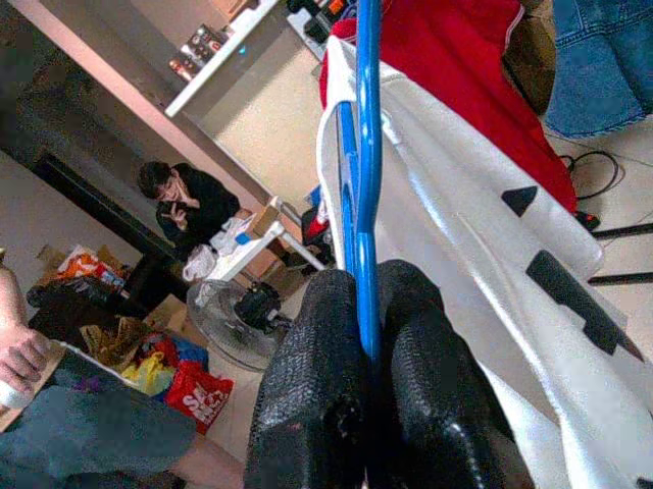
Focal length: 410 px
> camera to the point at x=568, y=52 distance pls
Approx. 531 mm.
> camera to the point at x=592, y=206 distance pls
Approx. 1011 mm.
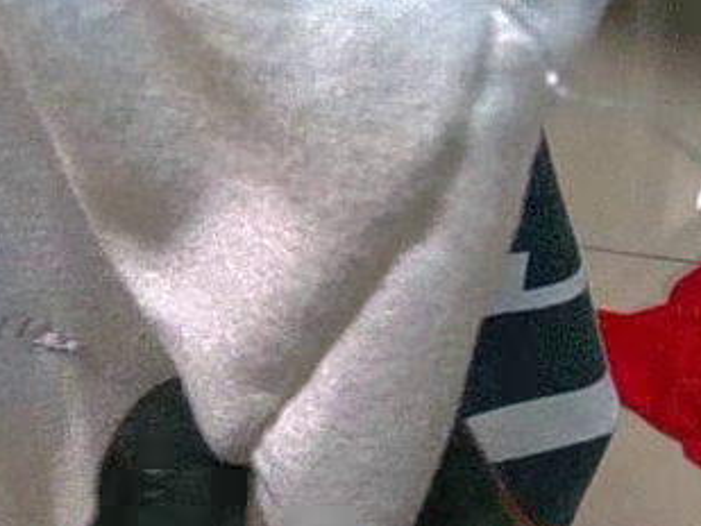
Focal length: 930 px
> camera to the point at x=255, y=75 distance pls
Approx. 59 mm.
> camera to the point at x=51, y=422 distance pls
Approx. 94 mm.
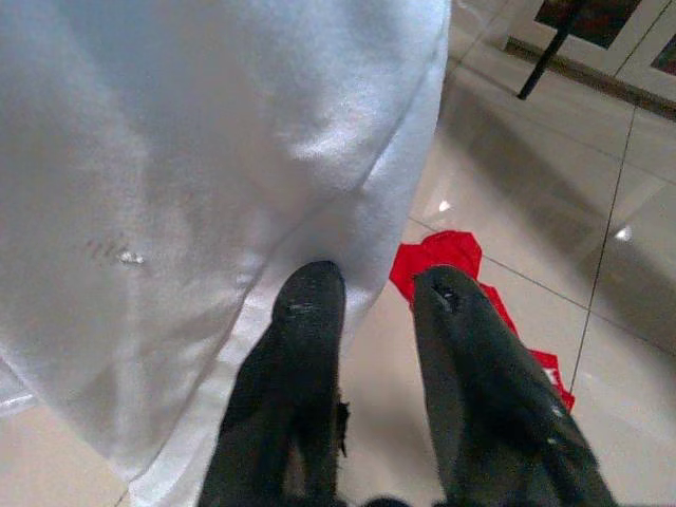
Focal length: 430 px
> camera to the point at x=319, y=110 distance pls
Approx. 74 mm.
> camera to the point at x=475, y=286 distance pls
Approx. 82 mm.
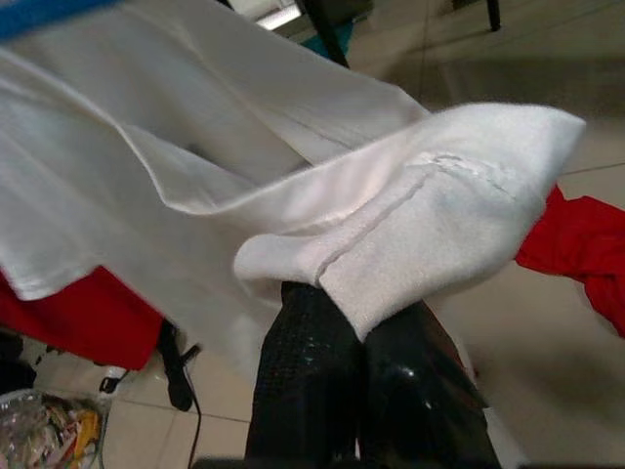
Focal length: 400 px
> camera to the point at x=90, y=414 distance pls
Approx. 952 mm.
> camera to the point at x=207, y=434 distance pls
Approx. 838 mm.
